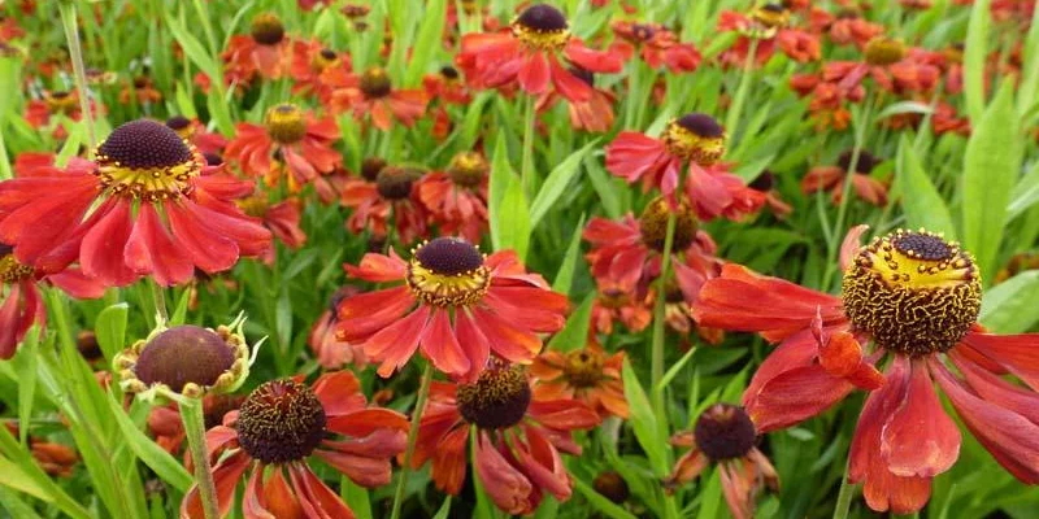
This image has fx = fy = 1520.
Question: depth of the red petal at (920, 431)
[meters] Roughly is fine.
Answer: 0.27 meters

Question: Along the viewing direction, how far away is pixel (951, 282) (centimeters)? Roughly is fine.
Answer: 29 centimeters

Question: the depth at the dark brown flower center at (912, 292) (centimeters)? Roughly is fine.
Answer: 29 centimeters

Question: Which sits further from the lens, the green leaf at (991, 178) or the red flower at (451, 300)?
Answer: the green leaf

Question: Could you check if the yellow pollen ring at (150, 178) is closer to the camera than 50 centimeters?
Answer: yep

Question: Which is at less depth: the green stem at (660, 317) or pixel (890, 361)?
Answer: pixel (890, 361)

